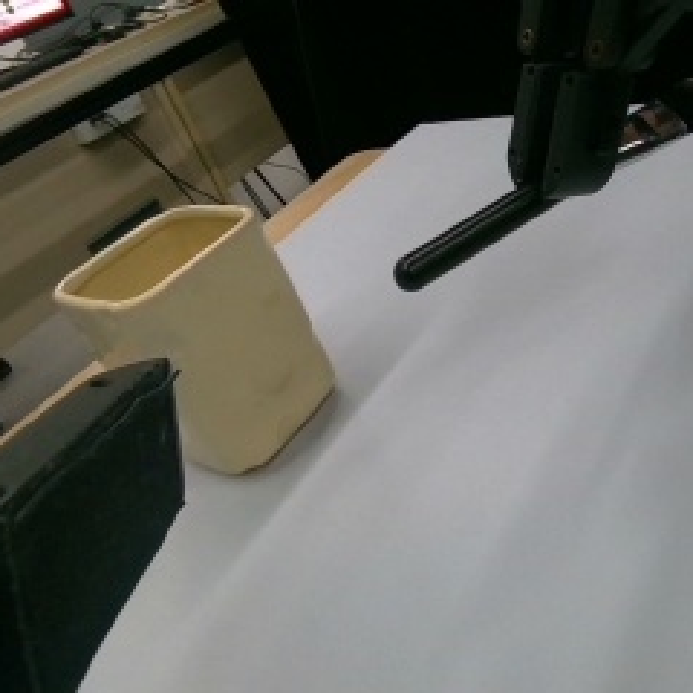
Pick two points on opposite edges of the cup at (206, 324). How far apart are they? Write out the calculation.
True span ≈ 13.0 cm
Edge pixels: (133, 228), (291, 434)
Span in pixels = sqrt((291 - 133)^2 + (434 - 228)^2) = 260 px
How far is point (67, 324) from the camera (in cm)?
210.9
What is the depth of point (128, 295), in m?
0.315
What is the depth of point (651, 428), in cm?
25.5
